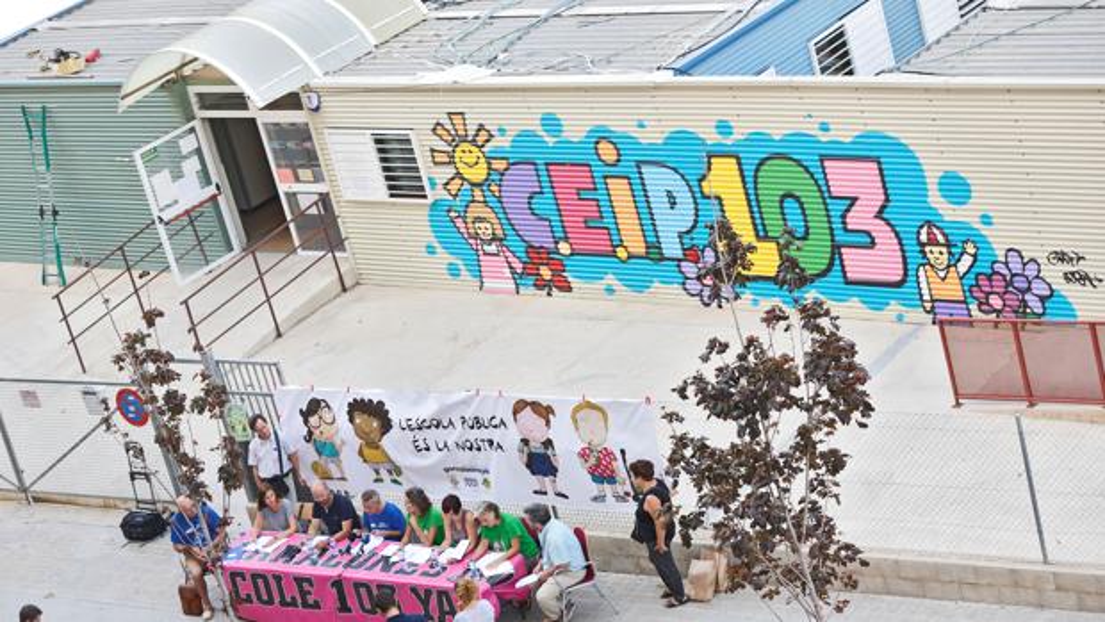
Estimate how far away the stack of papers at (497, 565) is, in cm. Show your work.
Endpoints: (477, 567), (510, 561)
Actual size ≈ 30.2 cm
Apparent size = sqrt((510 - 477)^2 + (567 - 561)^2) = 34 px
Focal length ≈ 2050 px
Depth = focal length * actual size / apparent size = 2050 * 30.2 / 34 = 1820.9 cm
